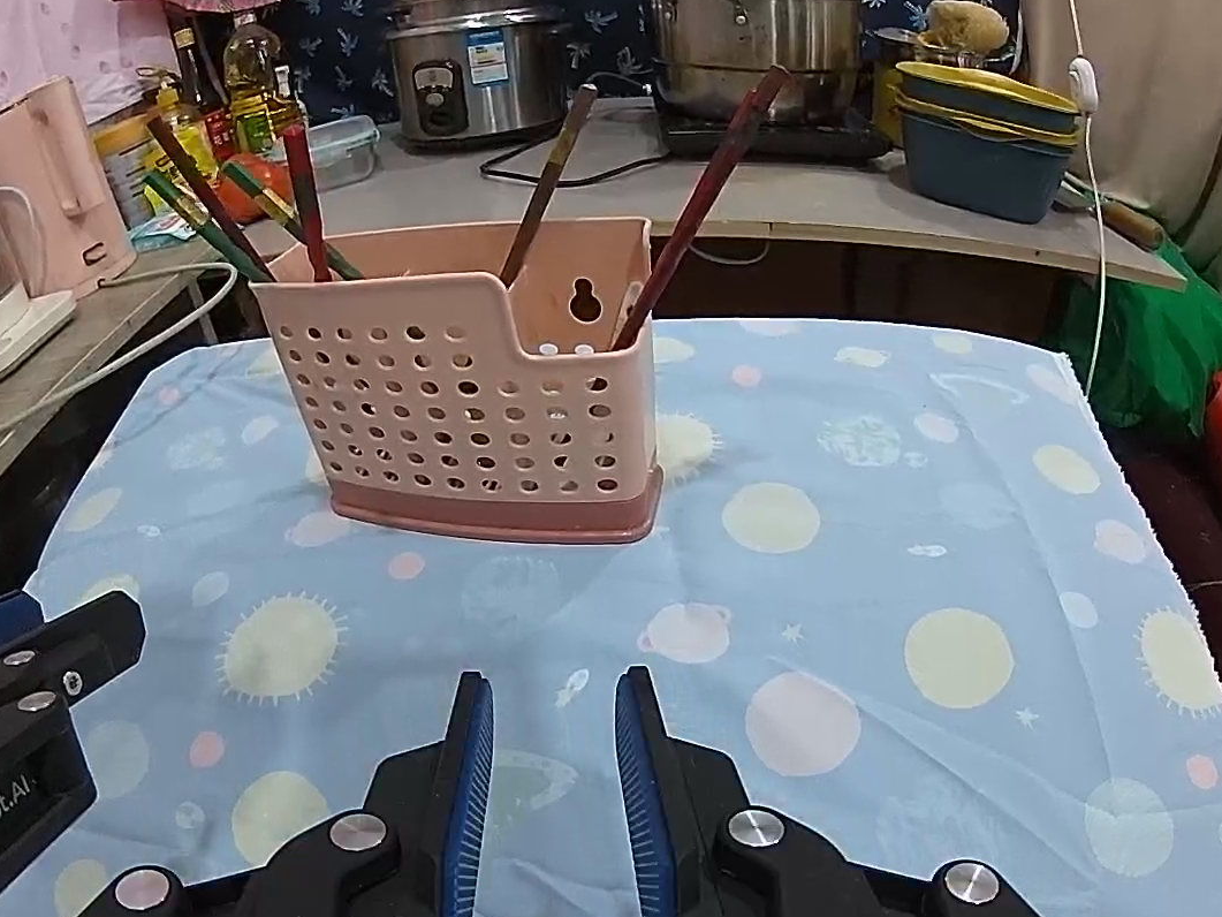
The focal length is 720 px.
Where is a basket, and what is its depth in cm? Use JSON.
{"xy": [448, 429], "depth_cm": 32.9}
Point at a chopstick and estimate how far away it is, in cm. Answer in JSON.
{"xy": [743, 127], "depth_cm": 25.0}
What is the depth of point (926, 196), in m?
0.651
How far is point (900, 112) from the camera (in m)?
0.618
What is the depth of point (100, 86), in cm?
81.9
